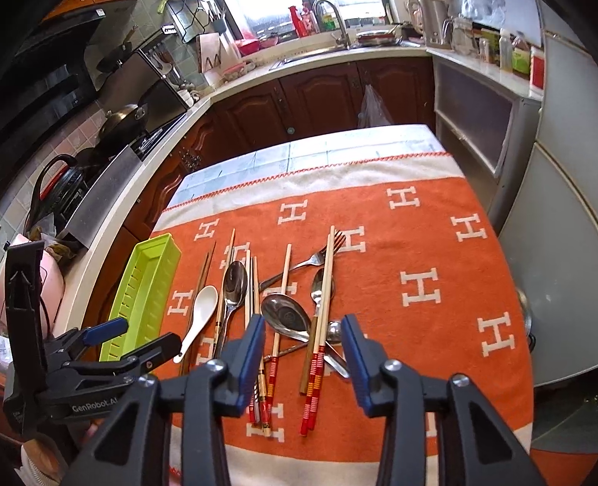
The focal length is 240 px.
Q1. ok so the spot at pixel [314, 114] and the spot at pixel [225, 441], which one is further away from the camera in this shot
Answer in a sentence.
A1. Between the spot at pixel [314, 114] and the spot at pixel [225, 441], the one lying at greater depth is the spot at pixel [314, 114].

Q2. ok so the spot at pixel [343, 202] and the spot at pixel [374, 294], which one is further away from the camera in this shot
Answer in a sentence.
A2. Between the spot at pixel [343, 202] and the spot at pixel [374, 294], the one lying at greater depth is the spot at pixel [343, 202].

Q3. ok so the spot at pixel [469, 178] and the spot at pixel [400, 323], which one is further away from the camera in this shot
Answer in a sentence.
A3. Between the spot at pixel [469, 178] and the spot at pixel [400, 323], the one lying at greater depth is the spot at pixel [469, 178].

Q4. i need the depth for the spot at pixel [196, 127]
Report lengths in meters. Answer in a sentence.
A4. From the viewpoint of this photo, the spot at pixel [196, 127] is 0.850 meters away.

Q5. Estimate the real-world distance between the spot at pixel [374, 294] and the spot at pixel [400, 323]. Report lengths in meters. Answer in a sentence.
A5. Between the spot at pixel [374, 294] and the spot at pixel [400, 323], the distance is 0.045 meters.

